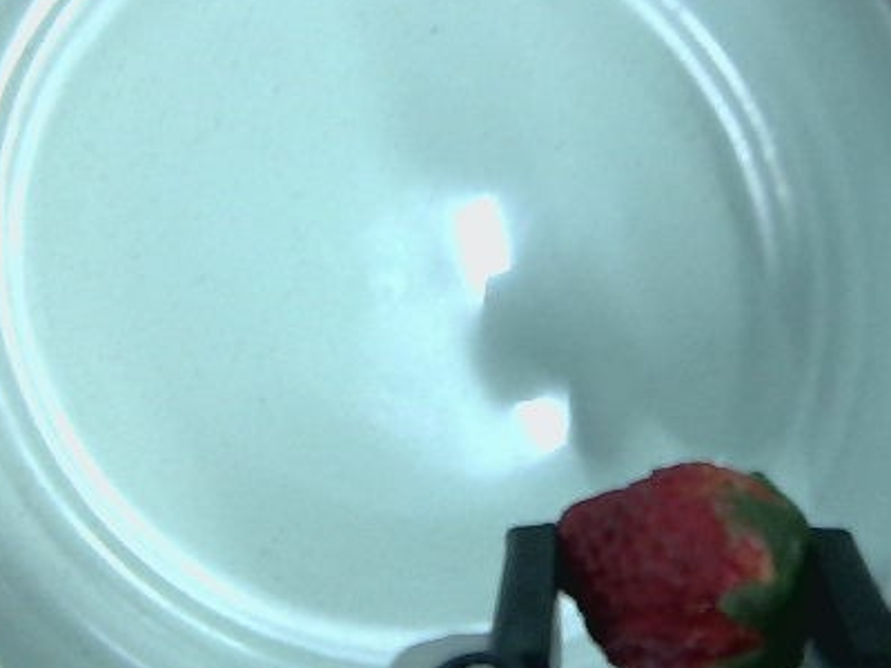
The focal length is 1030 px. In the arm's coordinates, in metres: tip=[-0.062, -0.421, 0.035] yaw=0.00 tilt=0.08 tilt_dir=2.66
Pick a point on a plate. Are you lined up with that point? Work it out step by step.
Plate: pixel (397, 139)
Where the gripper would land: (658, 630)
Error right in the picture ≈ -0.047 m
Error up in the picture ≈ 0.078 m
Picture right, in the arm's axes = (cos(yaw), sin(yaw)) = (cos(0.00), sin(0.00)) = (1.000, 0.000)
Picture up, in the arm's axes = (-sin(yaw), cos(yaw)) = (0.000, 1.000)
Move = error right × picture right + error up × picture up = -0.047 × (1.000, 0.000) + 0.078 × (0.000, 1.000) = (-0.047, 0.078) m
Target = tip + move = (-0.062, -0.421) + (-0.047, 0.078) = (-0.109, -0.343) m
Length of the move = √((-0.047)² + 0.078²) = 0.091 m
Lined up (within 0.02 m)? 0.091 ≥ 0.02, so no
